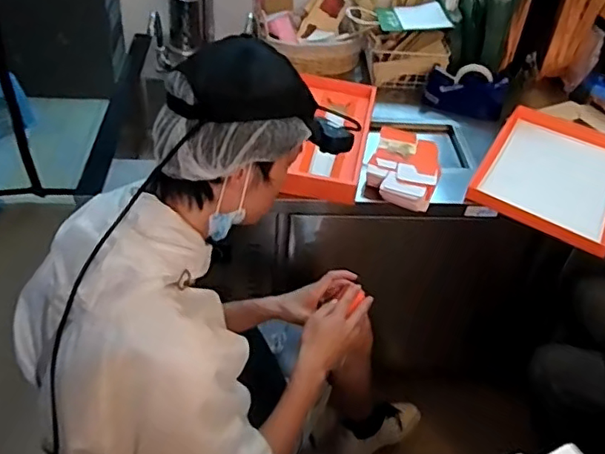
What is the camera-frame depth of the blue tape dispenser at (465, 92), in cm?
155.1
